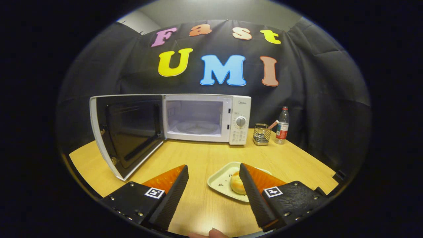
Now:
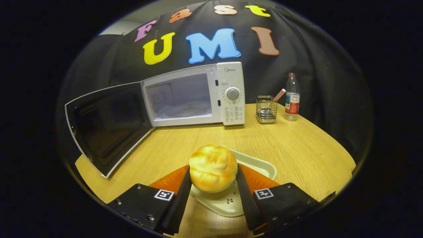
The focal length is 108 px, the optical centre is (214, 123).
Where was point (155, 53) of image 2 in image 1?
[170, 66]
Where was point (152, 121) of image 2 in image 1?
[165, 132]
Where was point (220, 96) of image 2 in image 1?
[230, 121]
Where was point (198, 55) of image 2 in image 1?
[210, 78]
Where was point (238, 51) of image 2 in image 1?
[244, 80]
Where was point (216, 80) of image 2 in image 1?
[229, 108]
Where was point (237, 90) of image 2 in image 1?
[244, 119]
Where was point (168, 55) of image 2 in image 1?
[182, 71]
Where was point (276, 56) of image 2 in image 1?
[275, 87]
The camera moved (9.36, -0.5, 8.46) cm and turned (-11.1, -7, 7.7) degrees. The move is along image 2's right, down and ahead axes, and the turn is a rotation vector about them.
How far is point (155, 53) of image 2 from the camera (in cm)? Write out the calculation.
Match in image 1: (170, 66)
Lens distortion: too large to triangulate
Depth by eye ~ 56.2 cm
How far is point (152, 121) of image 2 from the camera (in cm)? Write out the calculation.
Match in image 1: (165, 132)
Lens distortion: too large to triangulate
Depth by eye ~ 40.7 cm
